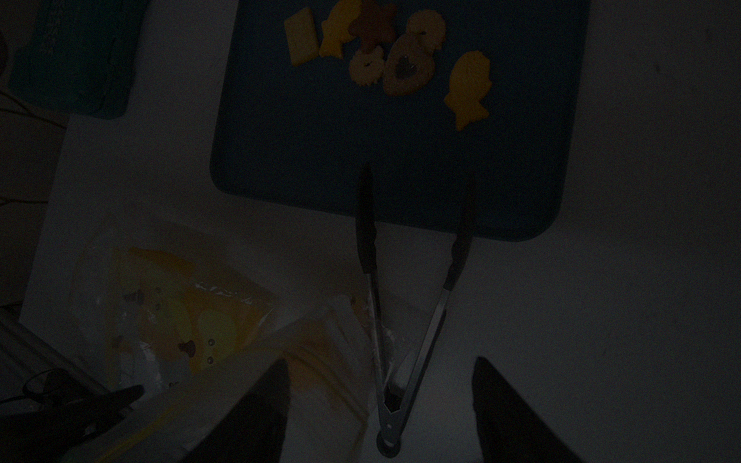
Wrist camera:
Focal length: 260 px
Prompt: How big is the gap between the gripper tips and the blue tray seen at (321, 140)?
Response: Approximately 9.6in.

